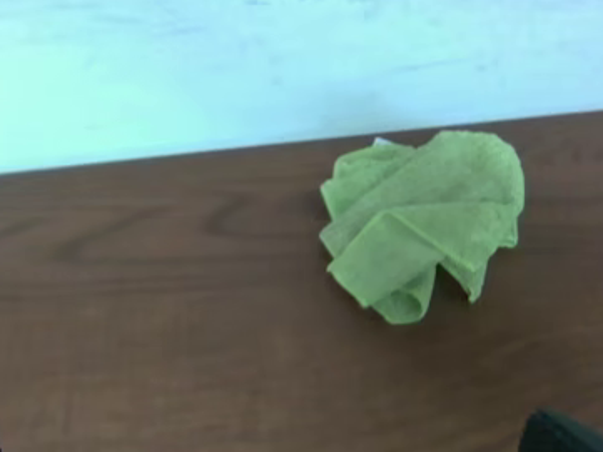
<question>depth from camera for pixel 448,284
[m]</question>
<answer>About 0.449 m from the camera.</answer>
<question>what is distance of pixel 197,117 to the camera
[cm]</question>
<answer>Depth: 53.1 cm.</answer>
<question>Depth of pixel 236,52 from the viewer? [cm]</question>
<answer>48.9 cm from the camera.</answer>
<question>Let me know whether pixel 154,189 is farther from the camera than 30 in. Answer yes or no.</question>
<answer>no</answer>
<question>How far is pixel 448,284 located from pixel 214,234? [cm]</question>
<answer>roughly 20.1 cm</answer>
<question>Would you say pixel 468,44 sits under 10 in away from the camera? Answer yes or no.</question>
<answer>no</answer>
